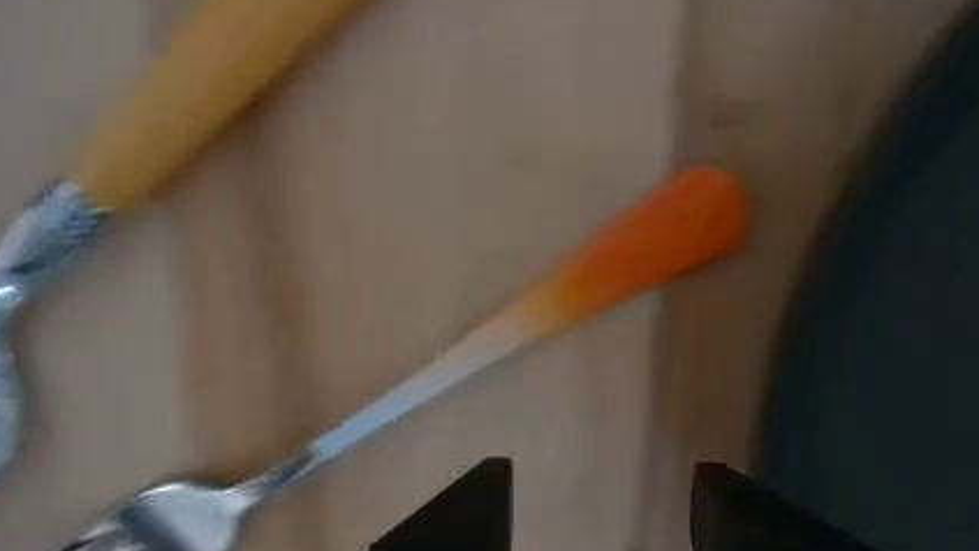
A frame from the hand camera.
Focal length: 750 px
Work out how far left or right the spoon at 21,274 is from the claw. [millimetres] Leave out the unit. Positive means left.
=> 99
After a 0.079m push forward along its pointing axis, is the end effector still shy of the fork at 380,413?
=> No
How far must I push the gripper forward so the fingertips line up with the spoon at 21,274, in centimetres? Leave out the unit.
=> 2.7
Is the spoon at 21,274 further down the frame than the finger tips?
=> No
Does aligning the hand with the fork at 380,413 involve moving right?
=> No
